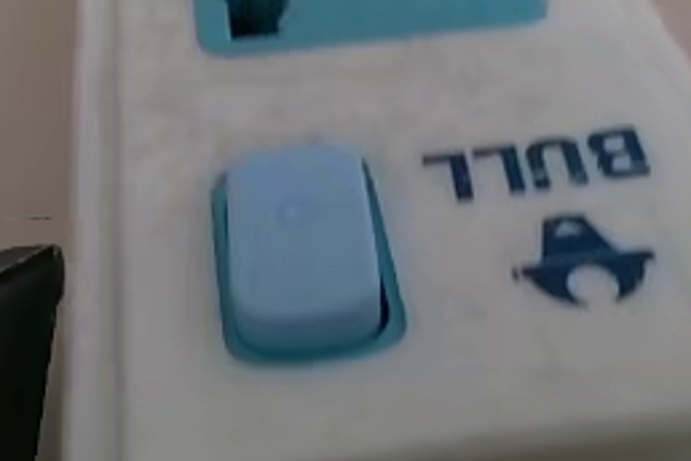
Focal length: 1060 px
The power strip appears at a camera distance of 7 centimeters.
To fit around the blue button, the fingers should spread 1 centimeter.
